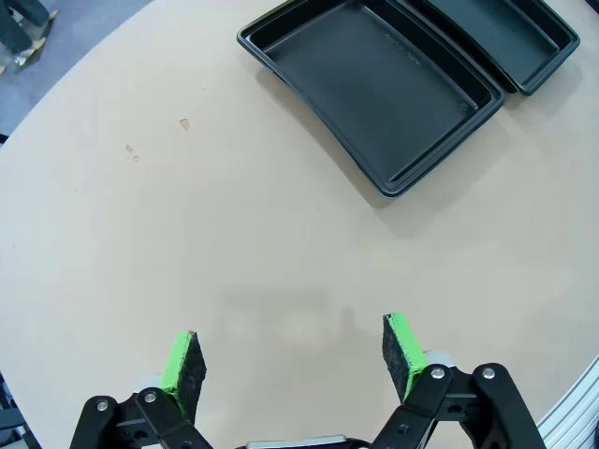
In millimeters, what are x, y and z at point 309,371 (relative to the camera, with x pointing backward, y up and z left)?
(-237, -107, -8)

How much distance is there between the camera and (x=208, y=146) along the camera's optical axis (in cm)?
27.1

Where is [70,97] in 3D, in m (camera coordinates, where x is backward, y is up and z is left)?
(-0.298, 0.147, 0.255)

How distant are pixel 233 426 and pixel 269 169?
0.682ft

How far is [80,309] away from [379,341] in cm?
26.1

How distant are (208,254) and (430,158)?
0.182m

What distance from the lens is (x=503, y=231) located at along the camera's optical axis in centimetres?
23.9

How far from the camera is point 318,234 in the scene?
25.2cm

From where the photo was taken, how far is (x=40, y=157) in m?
0.290

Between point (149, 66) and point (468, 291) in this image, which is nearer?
point (468, 291)

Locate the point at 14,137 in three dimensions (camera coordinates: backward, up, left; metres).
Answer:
(-0.302, 0.114, 0.353)

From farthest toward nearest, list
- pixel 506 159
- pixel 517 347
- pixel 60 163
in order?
pixel 60 163, pixel 506 159, pixel 517 347

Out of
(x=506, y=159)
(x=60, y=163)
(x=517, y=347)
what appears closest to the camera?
(x=517, y=347)

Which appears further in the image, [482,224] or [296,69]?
[296,69]

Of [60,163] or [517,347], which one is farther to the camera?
[60,163]

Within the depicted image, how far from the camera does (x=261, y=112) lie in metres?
0.271

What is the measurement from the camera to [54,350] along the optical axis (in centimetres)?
25.7

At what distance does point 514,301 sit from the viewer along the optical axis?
0.754 ft

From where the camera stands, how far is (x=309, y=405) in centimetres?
23.3

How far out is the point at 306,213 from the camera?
255 mm

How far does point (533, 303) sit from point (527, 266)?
32 millimetres

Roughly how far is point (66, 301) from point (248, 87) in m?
0.261

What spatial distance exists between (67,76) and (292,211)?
31.9 centimetres
